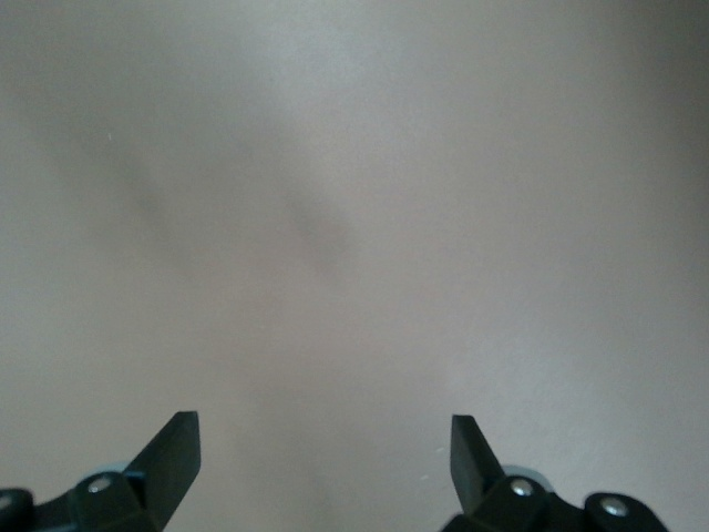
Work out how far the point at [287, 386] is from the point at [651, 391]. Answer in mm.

249 mm

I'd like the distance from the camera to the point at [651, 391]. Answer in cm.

28.9 cm

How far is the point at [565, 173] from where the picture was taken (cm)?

27.7 cm

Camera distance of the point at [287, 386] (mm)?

296 mm

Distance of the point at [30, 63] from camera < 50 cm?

yes

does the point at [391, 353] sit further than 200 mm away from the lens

yes

